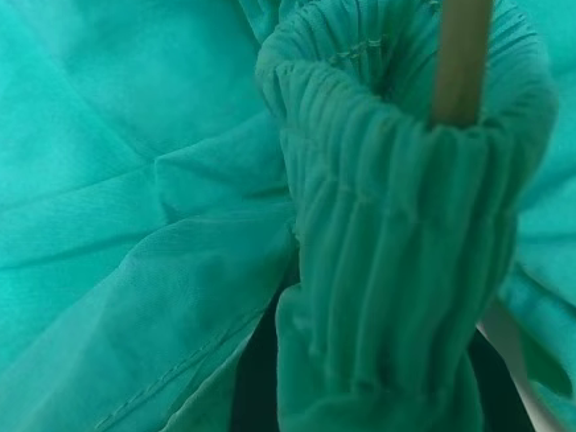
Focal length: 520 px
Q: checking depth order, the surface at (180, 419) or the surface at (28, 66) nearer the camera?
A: The surface at (180, 419)
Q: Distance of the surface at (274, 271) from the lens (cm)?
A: 9.2 centimeters
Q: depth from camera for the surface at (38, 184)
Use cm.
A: 10.9 centimeters
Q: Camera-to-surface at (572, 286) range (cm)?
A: 9.2 centimeters
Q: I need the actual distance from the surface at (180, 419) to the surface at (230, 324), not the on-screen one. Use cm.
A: 2.0 centimeters
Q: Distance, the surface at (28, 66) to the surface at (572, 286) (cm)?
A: 11.6 centimeters
